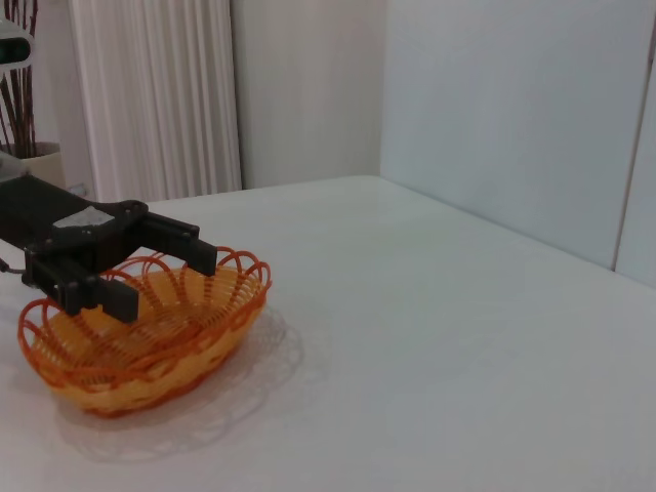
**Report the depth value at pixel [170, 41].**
Approximately 1.54 m.

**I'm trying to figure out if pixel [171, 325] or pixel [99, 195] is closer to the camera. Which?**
Pixel [171, 325].

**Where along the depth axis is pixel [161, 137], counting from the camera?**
Approximately 1.62 m.

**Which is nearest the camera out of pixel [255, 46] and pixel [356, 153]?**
Pixel [356, 153].

